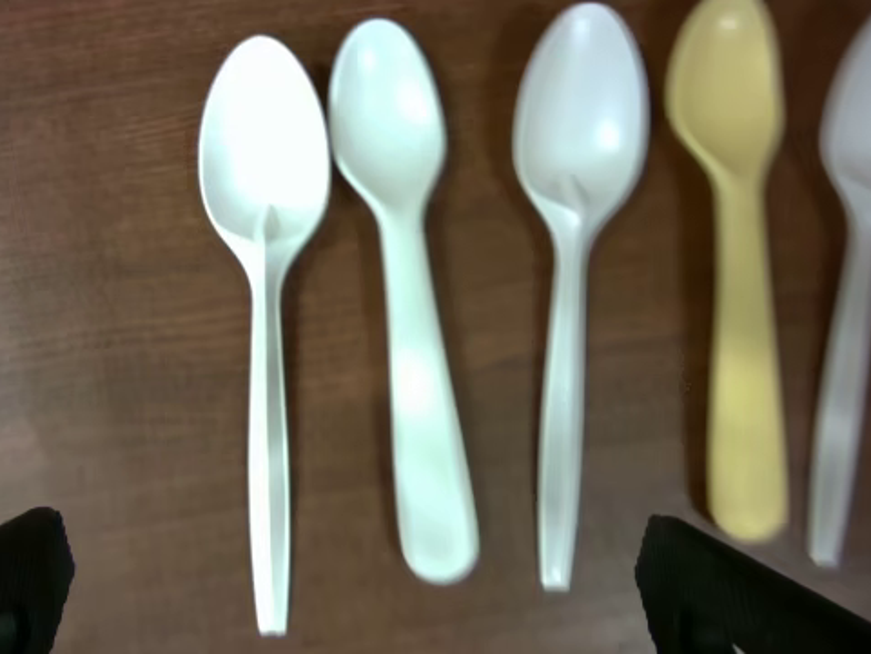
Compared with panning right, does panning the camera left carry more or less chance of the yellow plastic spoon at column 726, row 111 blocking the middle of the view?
less
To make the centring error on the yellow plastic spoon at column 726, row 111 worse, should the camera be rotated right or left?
left
